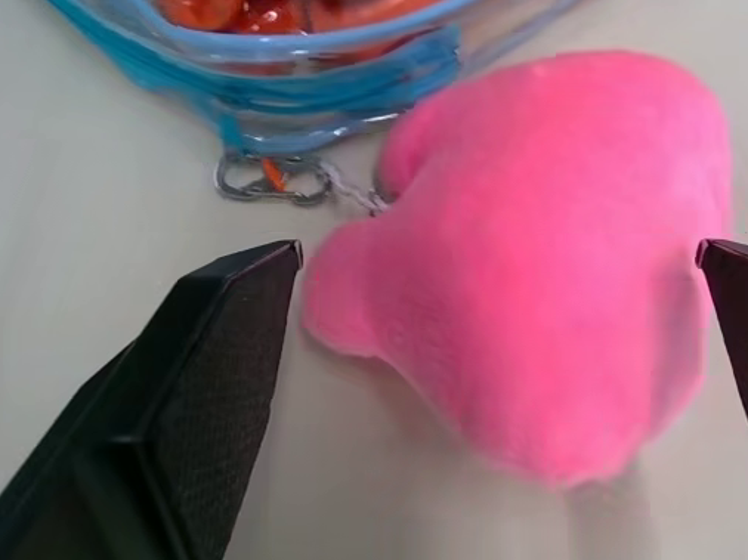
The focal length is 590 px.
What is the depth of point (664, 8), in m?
0.204
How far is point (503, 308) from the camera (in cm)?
8.8
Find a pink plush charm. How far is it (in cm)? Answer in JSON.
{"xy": [525, 282], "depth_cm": 8.9}
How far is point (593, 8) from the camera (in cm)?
19.6
